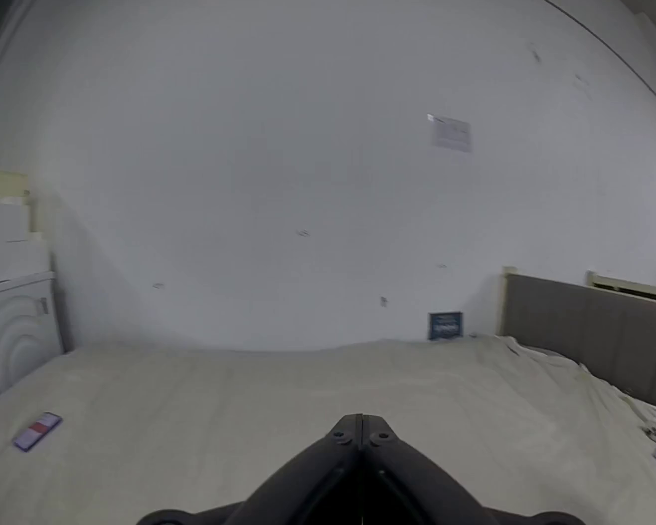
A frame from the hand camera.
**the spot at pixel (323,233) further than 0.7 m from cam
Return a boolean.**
True

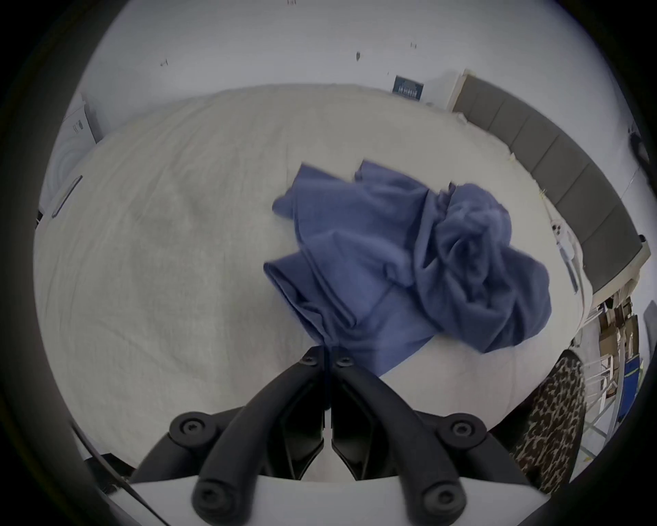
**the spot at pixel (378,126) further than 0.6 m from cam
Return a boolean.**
False

